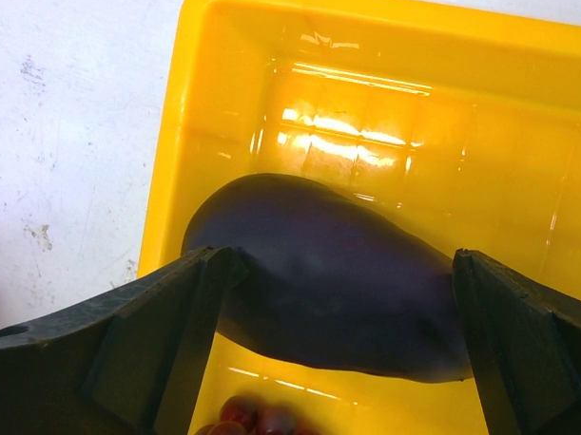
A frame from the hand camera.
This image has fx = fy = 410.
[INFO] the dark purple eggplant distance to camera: 139 mm.
